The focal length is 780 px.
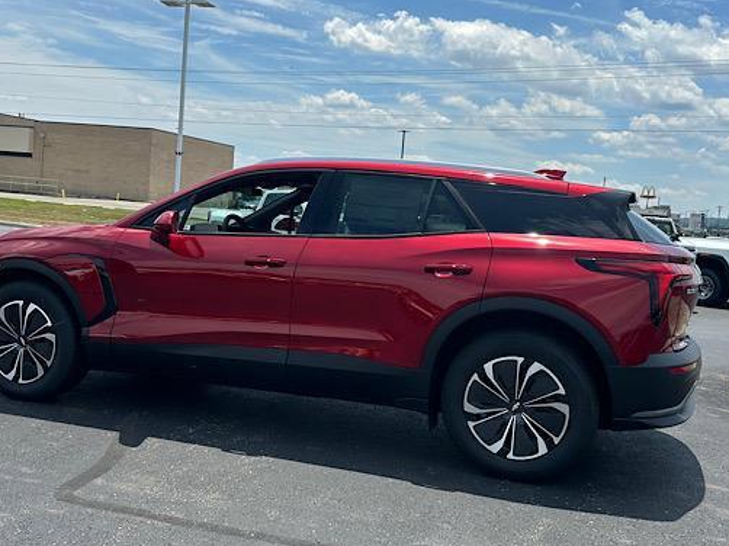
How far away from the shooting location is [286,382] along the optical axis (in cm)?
458

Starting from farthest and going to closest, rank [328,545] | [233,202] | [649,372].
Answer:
1. [233,202]
2. [649,372]
3. [328,545]

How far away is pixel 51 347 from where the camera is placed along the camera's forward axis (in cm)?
509

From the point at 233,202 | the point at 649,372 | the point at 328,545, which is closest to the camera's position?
the point at 328,545

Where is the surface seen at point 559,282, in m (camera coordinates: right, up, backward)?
(1.03, -0.05, -4.13)

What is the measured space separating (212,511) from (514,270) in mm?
1982

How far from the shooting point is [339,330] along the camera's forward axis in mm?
4454

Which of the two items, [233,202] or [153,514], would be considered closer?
[153,514]

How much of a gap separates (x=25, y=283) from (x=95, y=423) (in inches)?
42.3

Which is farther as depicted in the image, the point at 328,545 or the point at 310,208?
the point at 310,208

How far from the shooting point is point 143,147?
187 ft

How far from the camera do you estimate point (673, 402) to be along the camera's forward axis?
4.17 m

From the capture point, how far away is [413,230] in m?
4.47

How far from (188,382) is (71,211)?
103 feet

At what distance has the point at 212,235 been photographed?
15.7 ft

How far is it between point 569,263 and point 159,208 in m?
2.60

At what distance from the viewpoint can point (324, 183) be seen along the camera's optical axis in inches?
186

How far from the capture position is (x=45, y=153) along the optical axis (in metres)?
58.1

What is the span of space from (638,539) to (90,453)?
290 cm

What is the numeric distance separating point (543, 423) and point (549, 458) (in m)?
0.19

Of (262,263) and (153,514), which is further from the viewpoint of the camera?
(262,263)

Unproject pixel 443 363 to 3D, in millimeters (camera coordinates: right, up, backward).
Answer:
(450, -516, -4420)

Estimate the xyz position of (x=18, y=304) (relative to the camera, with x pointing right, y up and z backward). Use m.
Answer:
(-2.30, -0.21, -5.10)
